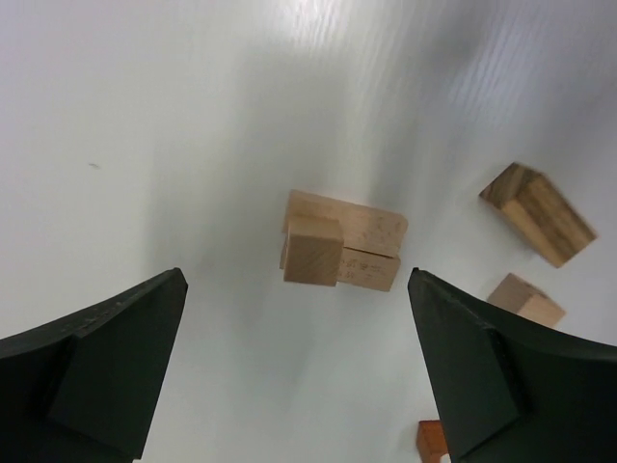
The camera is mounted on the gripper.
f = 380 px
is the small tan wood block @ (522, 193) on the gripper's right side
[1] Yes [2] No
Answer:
1
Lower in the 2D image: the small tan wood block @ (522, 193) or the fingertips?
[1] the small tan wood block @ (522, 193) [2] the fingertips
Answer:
2
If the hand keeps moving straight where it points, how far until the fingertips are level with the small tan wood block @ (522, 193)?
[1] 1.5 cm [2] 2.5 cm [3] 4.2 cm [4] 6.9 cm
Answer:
4
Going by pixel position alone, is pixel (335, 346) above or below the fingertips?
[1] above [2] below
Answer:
2
